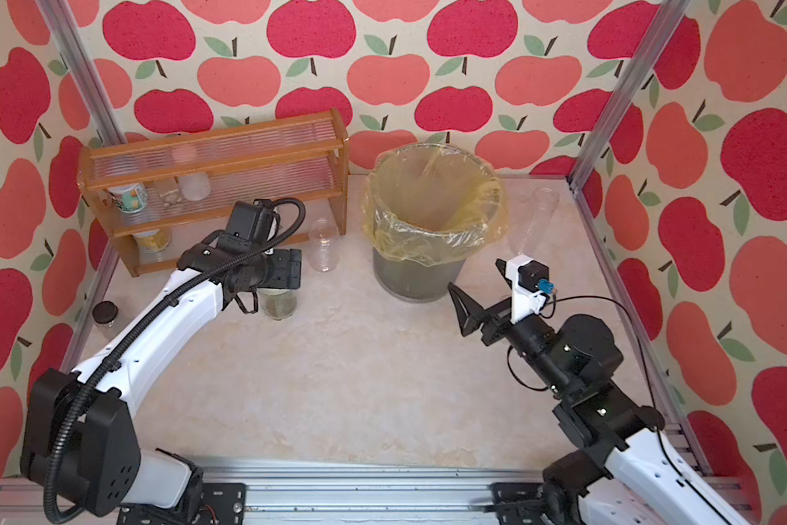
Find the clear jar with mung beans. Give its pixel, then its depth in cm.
(323, 232), 99.3 cm
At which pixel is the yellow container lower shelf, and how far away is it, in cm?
(155, 239), 103.4 cm
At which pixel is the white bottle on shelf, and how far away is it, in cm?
(195, 186), 97.1 cm
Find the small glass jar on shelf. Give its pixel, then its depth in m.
(173, 202), 0.964 m
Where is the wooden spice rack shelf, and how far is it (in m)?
(137, 192), 0.930 m
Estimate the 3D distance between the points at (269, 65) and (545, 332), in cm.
76.5
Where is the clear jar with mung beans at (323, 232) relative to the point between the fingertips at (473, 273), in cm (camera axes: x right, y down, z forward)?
-23.9, -5.8, 25.8
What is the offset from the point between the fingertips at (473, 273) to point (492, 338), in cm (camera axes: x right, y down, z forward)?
0.8, 8.5, -6.5
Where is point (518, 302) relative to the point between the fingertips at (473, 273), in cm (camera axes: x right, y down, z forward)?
2.9, 2.7, -10.3
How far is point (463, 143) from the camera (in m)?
1.19
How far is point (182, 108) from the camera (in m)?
1.10
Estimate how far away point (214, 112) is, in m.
1.13
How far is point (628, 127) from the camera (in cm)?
106.5
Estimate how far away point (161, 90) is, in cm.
108.0
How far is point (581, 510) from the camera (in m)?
0.63
